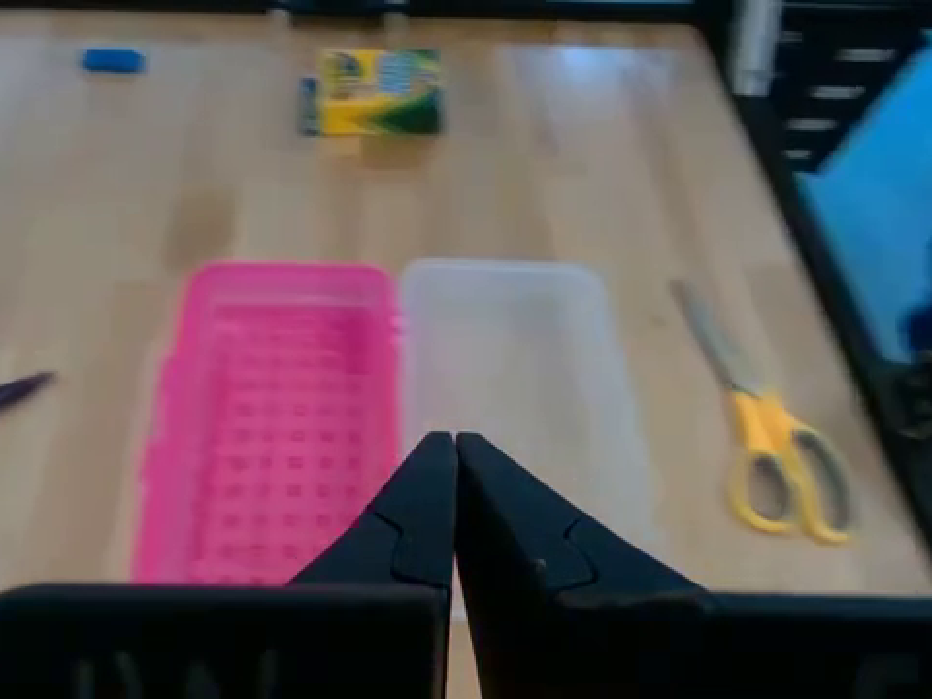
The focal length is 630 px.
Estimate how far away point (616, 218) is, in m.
0.487
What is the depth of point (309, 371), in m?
0.401
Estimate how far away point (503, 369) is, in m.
0.411
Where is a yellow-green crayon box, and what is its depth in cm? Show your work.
Pixel: (379, 86)
Opposite edges: (317, 92), (439, 92)
Size in the image = 439 − 317 = 122 px
True size ≈ 9.7 cm
Depth = focal length × true size ÷ size in the image = 630 × 9.7 ÷ 122 = 50.1 cm
